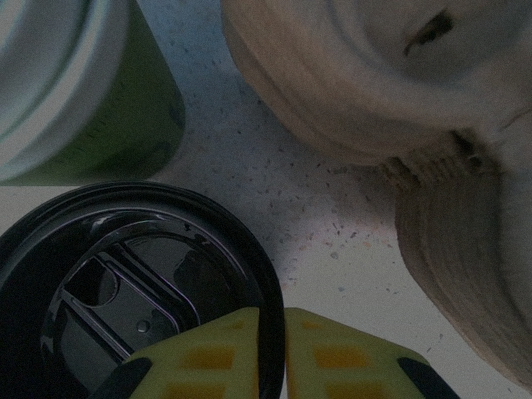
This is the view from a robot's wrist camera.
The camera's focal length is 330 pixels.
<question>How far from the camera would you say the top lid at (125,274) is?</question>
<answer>around 115mm</answer>
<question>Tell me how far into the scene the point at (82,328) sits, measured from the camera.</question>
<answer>around 113mm</answer>
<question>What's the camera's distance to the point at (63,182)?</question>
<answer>around 105mm</answer>
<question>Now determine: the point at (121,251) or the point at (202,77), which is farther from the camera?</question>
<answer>the point at (202,77)</answer>
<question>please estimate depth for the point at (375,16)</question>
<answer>around 108mm</answer>
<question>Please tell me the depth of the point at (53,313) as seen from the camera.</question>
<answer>around 109mm</answer>
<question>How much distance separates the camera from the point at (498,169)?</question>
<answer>around 72mm</answer>
